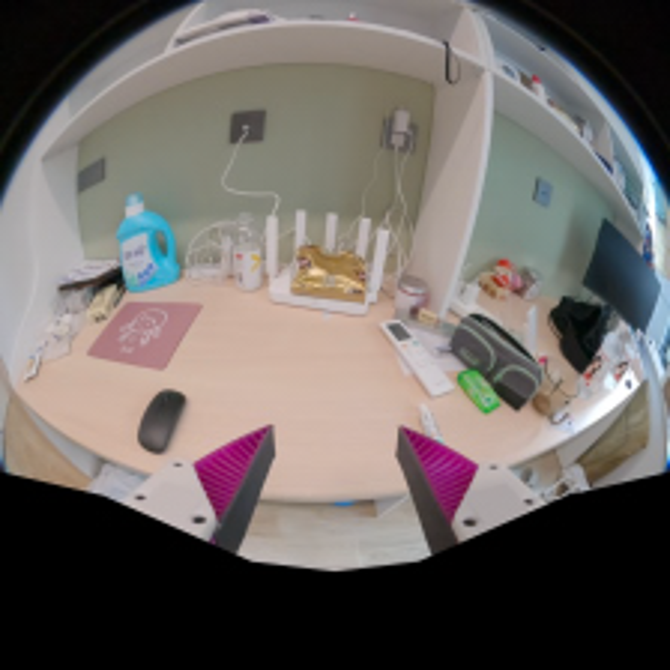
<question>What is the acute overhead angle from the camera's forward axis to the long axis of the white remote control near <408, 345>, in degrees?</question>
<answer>24</answer>
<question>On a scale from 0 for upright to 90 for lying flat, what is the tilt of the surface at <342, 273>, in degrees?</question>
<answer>25</answer>
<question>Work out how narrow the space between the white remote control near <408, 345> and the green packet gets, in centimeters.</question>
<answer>2.4</answer>
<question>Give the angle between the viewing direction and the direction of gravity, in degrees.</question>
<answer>51</answer>
